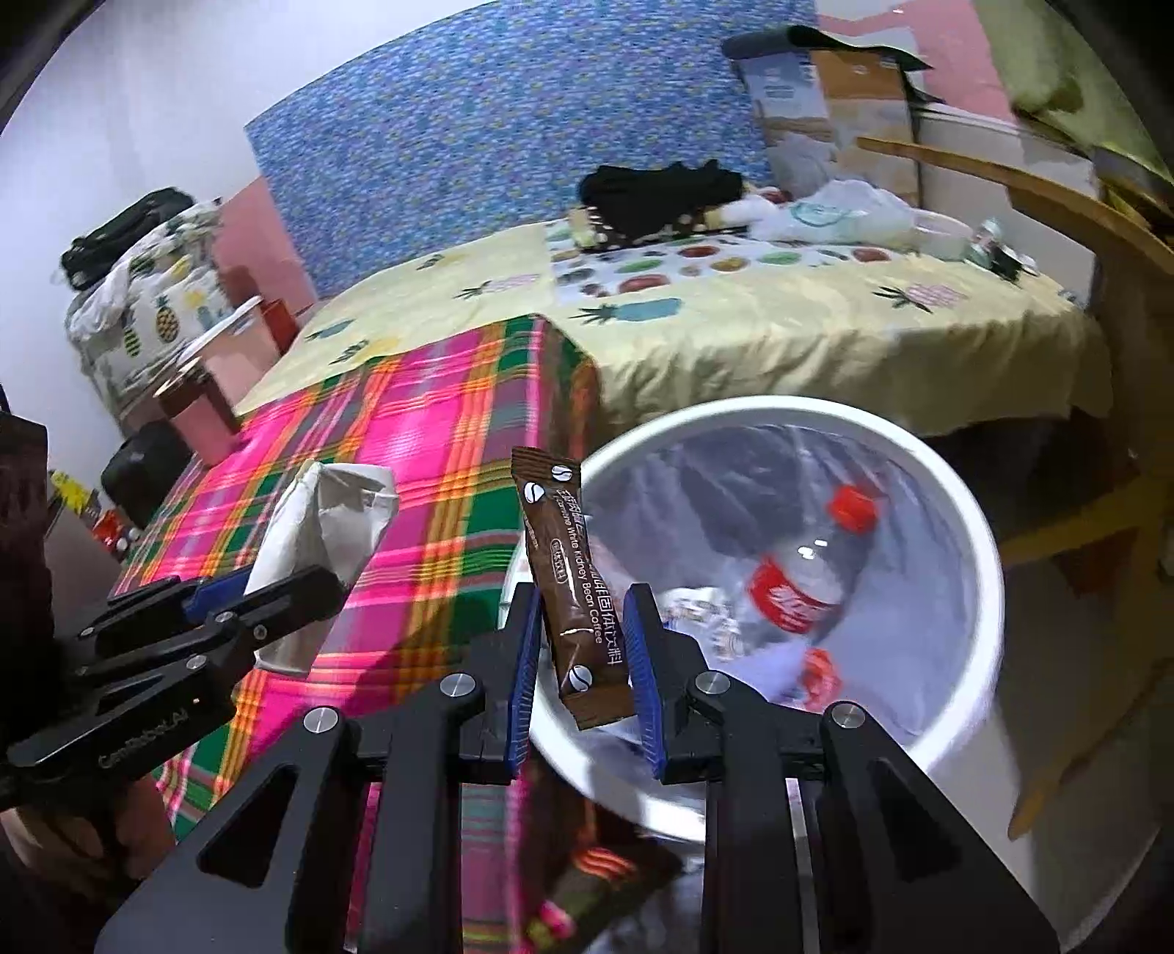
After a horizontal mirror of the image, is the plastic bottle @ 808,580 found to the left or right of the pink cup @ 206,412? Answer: Left.
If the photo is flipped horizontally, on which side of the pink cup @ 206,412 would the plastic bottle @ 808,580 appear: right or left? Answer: Left.
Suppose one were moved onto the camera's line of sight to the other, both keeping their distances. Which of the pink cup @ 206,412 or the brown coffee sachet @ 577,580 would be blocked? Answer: The pink cup.
